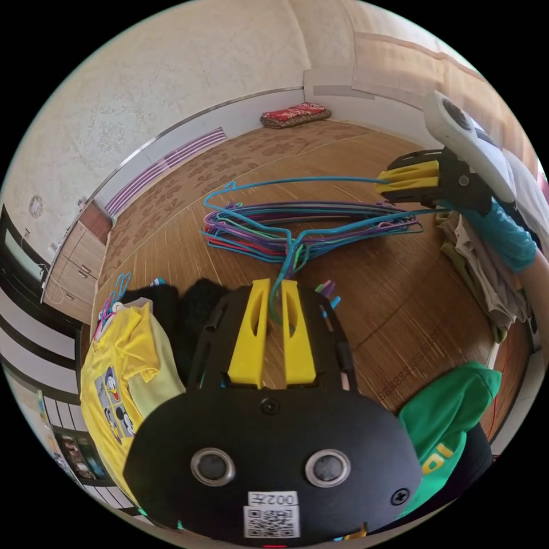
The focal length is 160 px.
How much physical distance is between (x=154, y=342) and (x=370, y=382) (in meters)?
0.352

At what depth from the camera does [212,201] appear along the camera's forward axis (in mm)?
525

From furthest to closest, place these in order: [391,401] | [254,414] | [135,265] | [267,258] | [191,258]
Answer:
[135,265]
[191,258]
[267,258]
[391,401]
[254,414]

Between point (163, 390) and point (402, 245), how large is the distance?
0.534 m

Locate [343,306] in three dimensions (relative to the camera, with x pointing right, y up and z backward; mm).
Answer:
(116, -47, -262)

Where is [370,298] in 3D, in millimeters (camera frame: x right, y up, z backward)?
(167, -36, -257)

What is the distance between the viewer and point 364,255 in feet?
0.982

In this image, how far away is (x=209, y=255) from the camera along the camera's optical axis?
1.280 feet

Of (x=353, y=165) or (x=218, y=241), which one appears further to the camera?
(x=353, y=165)

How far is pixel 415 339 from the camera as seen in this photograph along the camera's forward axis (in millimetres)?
201

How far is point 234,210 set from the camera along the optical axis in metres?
0.329

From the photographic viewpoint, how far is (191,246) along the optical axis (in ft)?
1.400

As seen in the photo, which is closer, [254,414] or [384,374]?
[254,414]

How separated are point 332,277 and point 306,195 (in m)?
0.276

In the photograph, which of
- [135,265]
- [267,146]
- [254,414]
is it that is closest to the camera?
[254,414]

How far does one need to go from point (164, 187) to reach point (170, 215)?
501 mm

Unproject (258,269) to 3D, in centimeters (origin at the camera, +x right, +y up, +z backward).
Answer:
(-3.7, 2.0, -33.5)

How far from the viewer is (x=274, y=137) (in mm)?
830

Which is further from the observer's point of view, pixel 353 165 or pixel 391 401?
pixel 353 165

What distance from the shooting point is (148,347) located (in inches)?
7.79

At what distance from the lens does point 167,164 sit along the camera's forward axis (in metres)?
0.934

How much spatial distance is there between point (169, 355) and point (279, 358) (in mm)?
182

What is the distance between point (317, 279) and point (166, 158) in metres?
1.497
